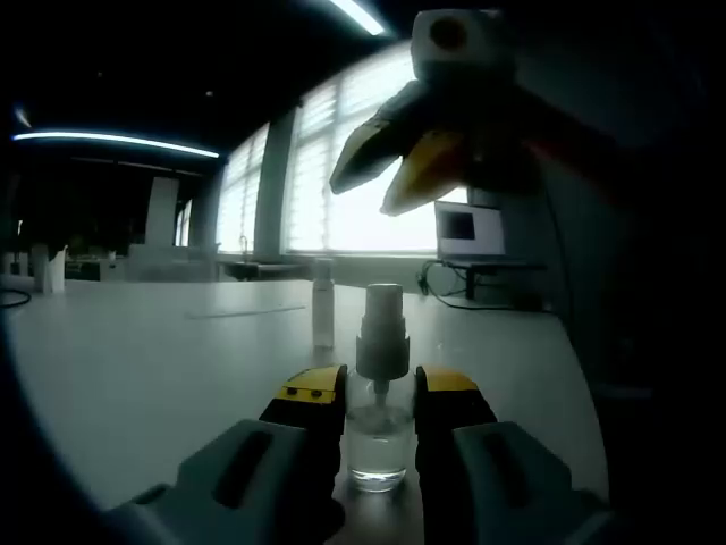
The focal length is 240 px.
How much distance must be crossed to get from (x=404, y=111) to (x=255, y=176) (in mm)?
3305

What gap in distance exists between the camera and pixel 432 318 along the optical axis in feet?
1.674

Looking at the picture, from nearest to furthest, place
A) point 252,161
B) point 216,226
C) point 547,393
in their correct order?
point 547,393
point 252,161
point 216,226

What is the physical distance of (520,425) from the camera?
0.123 m

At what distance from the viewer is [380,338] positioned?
0.095 metres

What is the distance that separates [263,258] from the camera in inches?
98.90

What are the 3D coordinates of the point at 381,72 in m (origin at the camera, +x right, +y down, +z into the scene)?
(0.102, -1.675, 1.630)

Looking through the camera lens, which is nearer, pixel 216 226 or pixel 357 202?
pixel 357 202

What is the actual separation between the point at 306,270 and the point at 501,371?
194.9 centimetres

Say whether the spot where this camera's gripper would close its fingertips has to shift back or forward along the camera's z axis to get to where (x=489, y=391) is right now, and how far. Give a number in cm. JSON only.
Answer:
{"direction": "forward", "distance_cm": 6.0}

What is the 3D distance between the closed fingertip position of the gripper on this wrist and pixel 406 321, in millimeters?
378

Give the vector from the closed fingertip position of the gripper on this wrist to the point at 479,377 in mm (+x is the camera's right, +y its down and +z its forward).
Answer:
(119, 72, 93)

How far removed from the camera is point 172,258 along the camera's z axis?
85.7cm

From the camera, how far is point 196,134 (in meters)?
2.611

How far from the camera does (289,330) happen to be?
39.0cm

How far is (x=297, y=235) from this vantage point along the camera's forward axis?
216.8 centimetres

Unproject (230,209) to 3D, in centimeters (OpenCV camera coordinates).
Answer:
(-220.4, -84.5, 329.8)

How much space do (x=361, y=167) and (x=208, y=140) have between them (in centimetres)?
432.8

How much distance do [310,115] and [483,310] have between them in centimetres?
253.1

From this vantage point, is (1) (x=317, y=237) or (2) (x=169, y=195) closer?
(1) (x=317, y=237)

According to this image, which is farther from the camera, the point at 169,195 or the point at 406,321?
the point at 169,195

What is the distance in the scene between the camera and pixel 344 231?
1.817 m

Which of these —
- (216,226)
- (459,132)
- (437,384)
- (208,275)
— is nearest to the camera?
(437,384)

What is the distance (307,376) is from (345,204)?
1800 millimetres

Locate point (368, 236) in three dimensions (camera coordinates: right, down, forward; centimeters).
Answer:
(-1.4, -18.3, 167.6)

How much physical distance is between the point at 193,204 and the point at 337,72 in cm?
450.0

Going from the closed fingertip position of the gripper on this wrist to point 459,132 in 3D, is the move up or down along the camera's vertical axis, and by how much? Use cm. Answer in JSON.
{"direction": "up", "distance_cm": 12.2}
